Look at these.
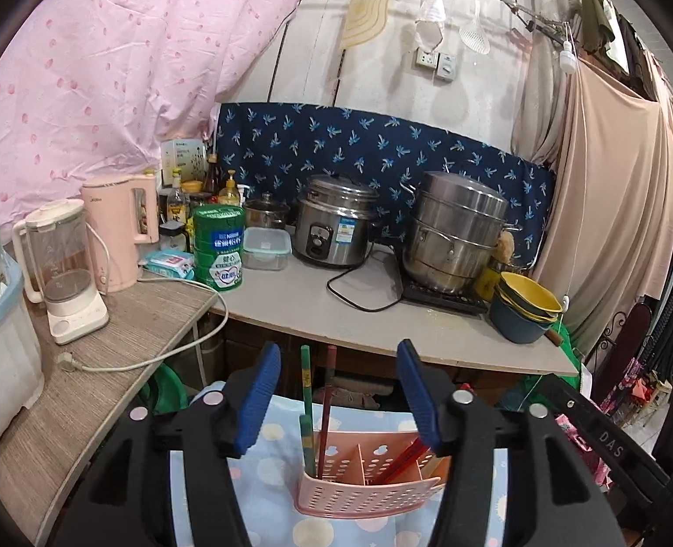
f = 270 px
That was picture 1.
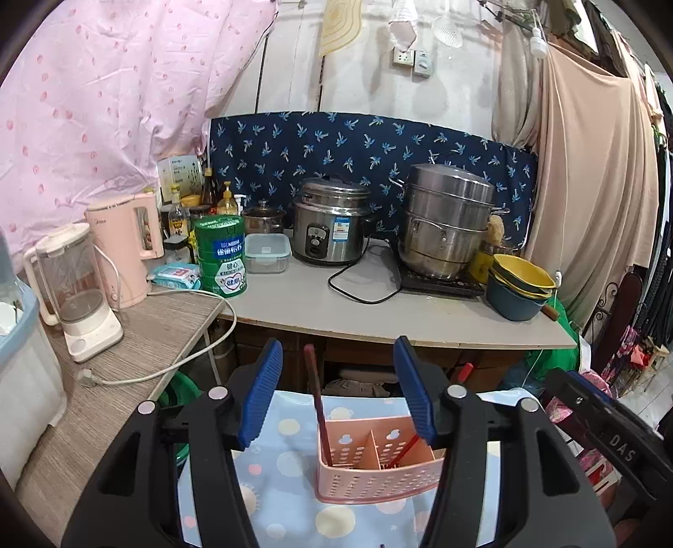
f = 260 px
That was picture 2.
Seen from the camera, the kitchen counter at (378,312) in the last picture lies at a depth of 63 centimeters.
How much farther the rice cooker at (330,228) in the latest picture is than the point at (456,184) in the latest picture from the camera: 16 centimeters.
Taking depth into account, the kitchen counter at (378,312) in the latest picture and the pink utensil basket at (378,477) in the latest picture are 45 centimeters apart.
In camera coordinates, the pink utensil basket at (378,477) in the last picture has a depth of 20 centimeters.
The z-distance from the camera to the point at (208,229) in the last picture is 52 centimeters.
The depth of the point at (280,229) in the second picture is 97 centimeters.
